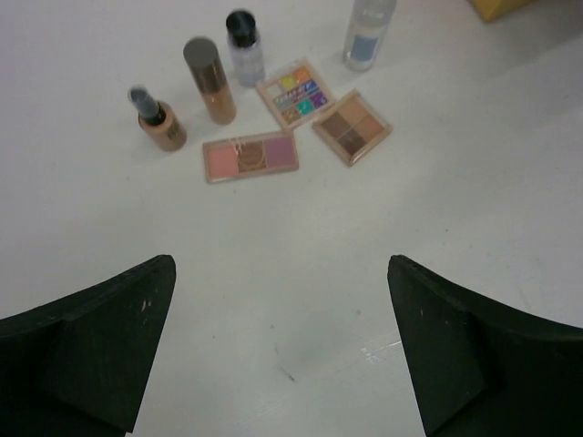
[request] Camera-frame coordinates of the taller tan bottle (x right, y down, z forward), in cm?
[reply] [-8.0, -14.6, 30.6]
